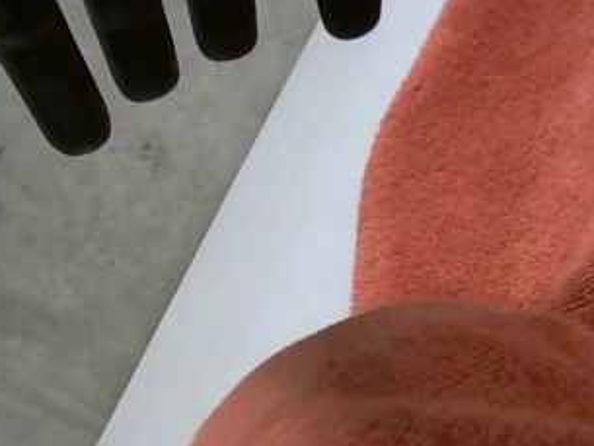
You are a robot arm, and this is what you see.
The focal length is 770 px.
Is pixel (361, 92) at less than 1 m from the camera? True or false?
true
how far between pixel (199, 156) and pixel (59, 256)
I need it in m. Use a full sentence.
The distance of pixel (199, 156) from pixel (59, 256) is about 0.153 m.
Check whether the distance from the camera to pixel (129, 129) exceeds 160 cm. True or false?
false
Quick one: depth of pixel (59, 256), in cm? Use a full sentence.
From the viewpoint of this photo, pixel (59, 256) is 58.7 cm away.
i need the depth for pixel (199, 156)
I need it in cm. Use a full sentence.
Seen from the camera, pixel (199, 156) lies at a depth of 67.5 cm.
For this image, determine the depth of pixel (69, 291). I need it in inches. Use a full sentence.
Pixel (69, 291) is at a depth of 23.0 in.
